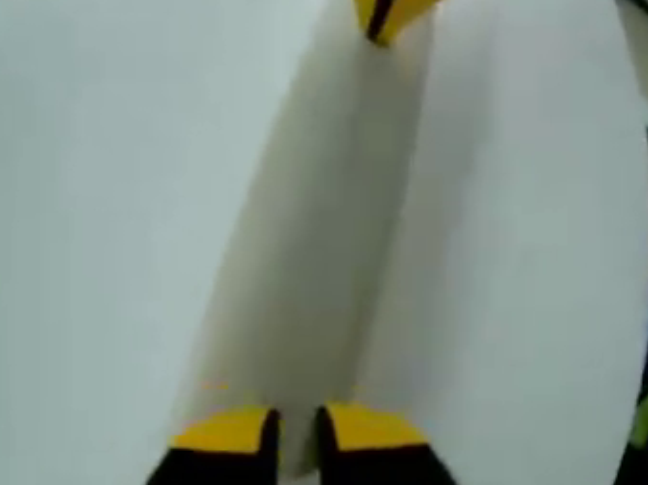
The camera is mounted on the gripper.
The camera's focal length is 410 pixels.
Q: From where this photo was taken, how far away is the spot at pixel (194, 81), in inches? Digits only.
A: 7.4
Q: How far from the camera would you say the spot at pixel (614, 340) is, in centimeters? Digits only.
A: 16.9
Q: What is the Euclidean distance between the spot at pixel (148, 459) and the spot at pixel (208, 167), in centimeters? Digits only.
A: 13.2
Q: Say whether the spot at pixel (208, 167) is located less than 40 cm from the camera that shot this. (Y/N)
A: Y
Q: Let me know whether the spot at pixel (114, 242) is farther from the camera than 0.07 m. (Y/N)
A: Y
